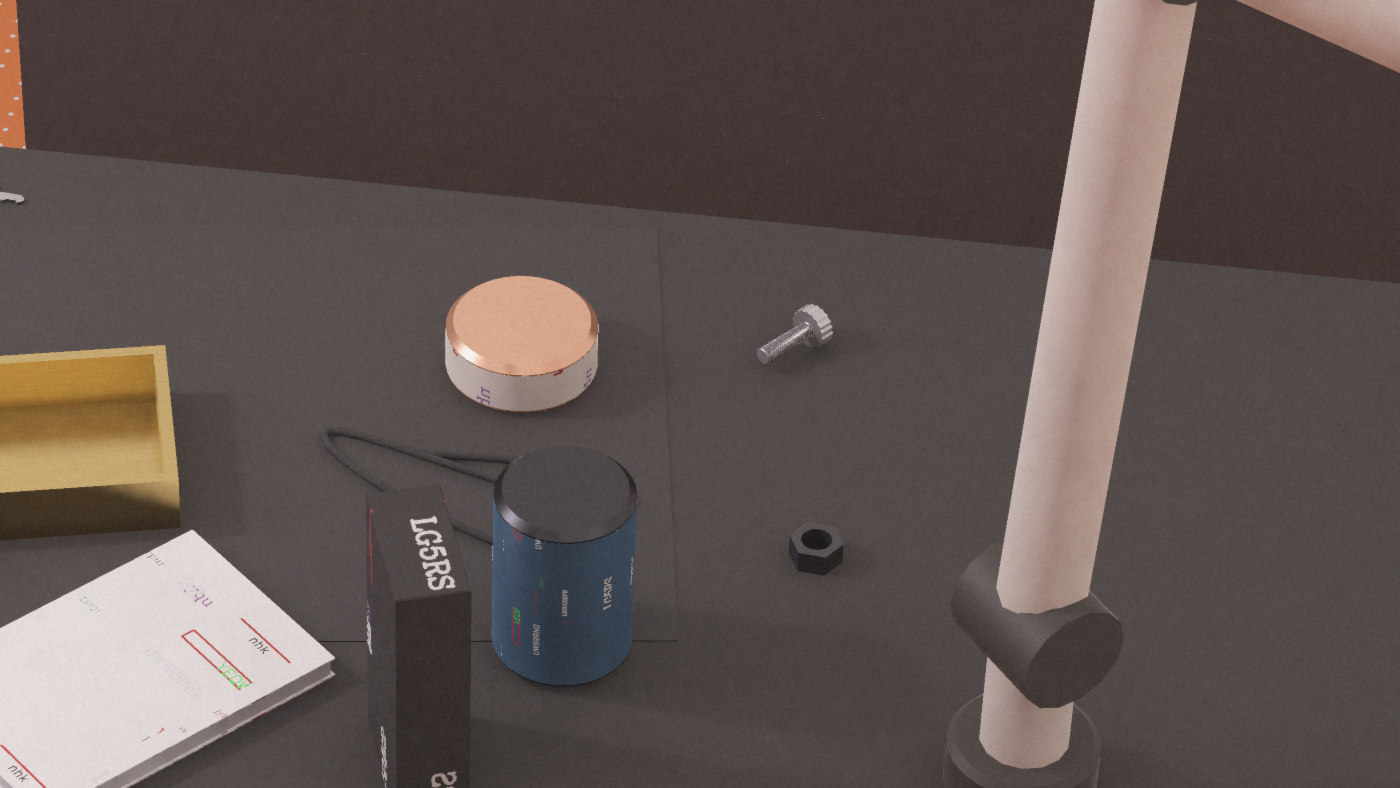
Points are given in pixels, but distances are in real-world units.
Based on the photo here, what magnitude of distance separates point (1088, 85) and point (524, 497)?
0.435 m

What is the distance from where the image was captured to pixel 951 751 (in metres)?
2.606

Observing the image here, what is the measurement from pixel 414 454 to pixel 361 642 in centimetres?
14.7

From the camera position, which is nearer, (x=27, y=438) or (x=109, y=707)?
(x=109, y=707)

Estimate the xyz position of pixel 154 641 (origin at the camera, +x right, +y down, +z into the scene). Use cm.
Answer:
(-28.5, 12.9, 267.3)

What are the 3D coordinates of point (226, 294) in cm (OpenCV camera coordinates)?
(-26.9, -5.7, 290.8)

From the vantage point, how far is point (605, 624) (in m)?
2.652

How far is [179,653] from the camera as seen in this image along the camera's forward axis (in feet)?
8.749

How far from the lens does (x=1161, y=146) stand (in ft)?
7.722

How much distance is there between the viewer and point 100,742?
2.615 metres

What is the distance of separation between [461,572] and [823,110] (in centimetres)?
79.9

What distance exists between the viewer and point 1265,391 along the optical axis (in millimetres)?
2877

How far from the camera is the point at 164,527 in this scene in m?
2.757

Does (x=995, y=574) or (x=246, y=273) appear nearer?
(x=995, y=574)

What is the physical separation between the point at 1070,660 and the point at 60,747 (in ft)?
1.699

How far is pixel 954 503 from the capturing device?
2.797 metres

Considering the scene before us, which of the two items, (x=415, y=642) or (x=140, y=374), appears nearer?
(x=415, y=642)
